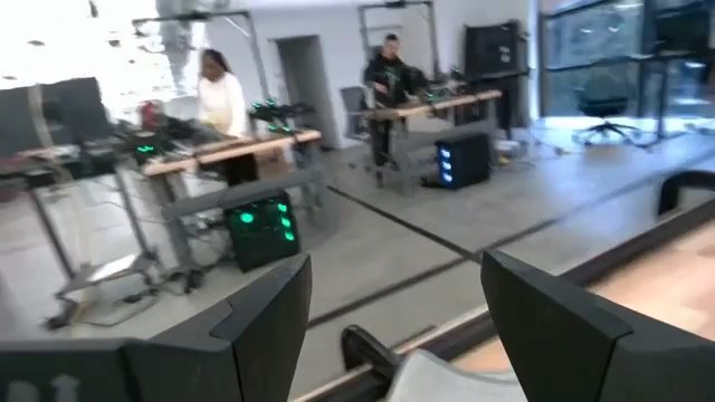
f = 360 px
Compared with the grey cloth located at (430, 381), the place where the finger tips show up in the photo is higher.
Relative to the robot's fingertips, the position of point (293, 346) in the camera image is lower.
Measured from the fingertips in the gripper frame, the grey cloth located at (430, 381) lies 45mm to the right, 176mm down and 126mm forward.
